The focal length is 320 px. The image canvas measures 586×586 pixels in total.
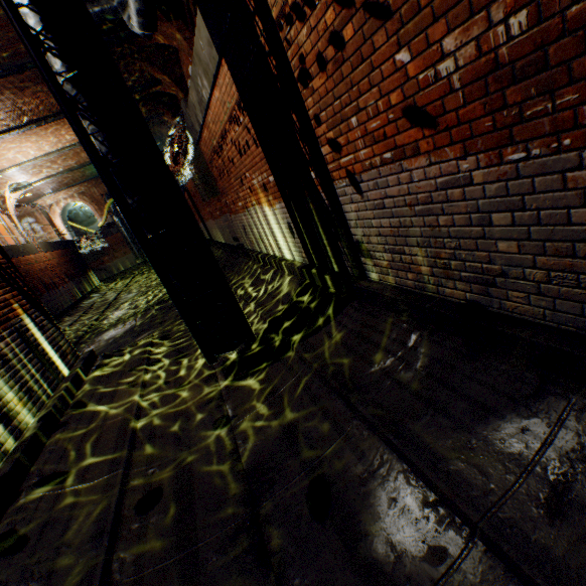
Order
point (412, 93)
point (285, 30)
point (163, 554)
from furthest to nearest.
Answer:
point (285, 30) → point (163, 554) → point (412, 93)

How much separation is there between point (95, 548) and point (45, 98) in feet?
60.2

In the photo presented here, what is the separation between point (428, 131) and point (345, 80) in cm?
99

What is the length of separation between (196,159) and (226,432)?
10.9 metres

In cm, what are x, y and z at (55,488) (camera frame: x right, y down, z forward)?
(-254, 209, 344)

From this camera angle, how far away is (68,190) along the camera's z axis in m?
31.2

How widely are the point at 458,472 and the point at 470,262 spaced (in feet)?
4.91

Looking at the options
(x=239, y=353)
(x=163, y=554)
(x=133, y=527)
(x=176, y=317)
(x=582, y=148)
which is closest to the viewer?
(x=582, y=148)

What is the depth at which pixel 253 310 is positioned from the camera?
6921 millimetres

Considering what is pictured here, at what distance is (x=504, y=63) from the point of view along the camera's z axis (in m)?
1.67

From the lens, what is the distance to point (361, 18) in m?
2.31

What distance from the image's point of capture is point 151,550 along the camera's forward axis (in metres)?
2.72

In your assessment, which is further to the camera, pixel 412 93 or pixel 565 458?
pixel 412 93

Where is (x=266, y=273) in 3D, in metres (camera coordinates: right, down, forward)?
(-0.67, -0.50, 8.03)

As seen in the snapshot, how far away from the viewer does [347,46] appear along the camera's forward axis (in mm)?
2562

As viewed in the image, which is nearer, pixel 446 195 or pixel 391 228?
pixel 446 195

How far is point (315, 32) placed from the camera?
2810 mm

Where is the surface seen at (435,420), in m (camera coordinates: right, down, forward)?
(1.08, 0.97, 2.48)

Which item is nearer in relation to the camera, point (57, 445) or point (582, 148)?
point (582, 148)

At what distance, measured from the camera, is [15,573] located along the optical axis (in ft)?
8.52

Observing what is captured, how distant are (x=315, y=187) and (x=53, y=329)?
5.69 m

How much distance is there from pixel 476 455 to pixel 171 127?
94.7 ft

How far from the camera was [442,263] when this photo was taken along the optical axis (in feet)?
9.25
